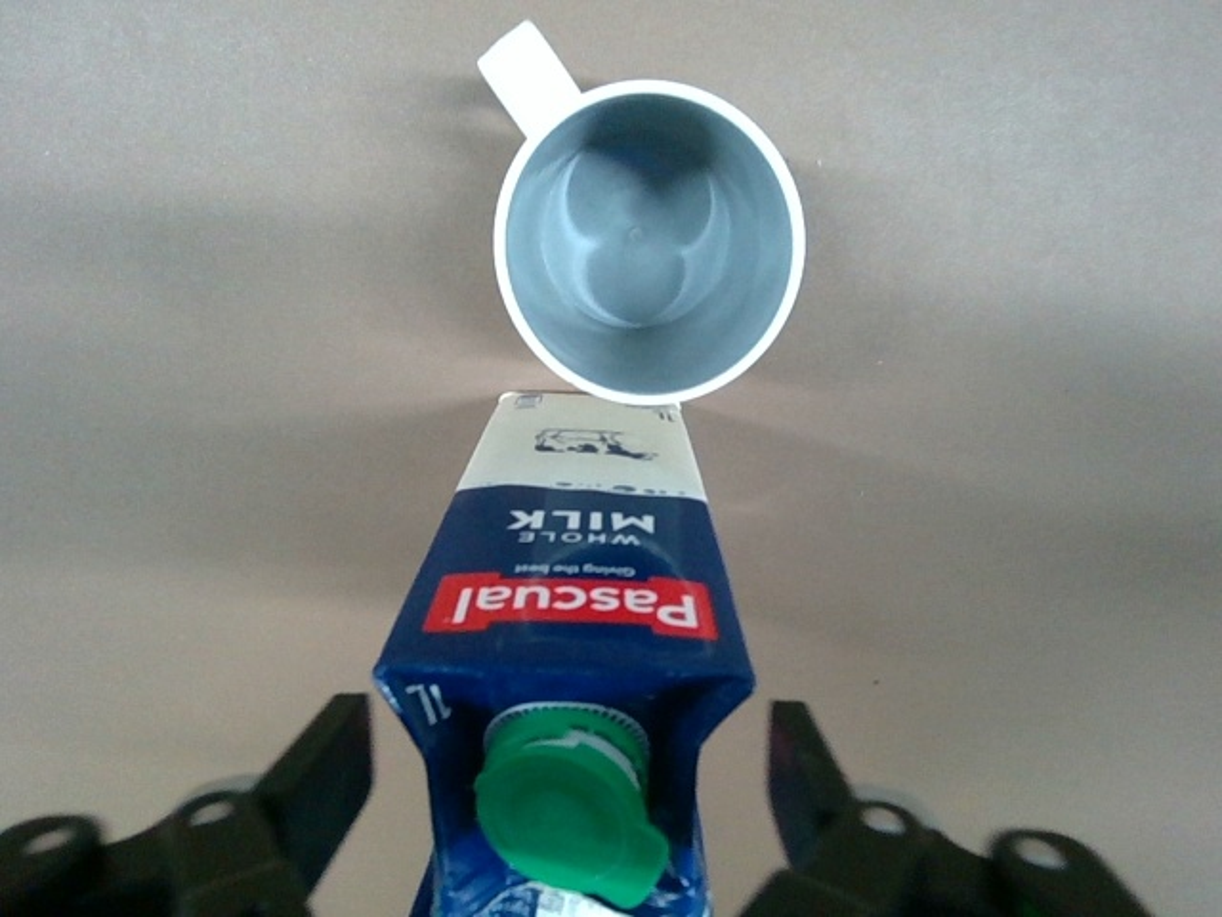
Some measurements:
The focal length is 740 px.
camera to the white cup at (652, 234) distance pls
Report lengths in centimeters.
28 centimetres.

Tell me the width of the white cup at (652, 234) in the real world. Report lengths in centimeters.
8 centimetres.

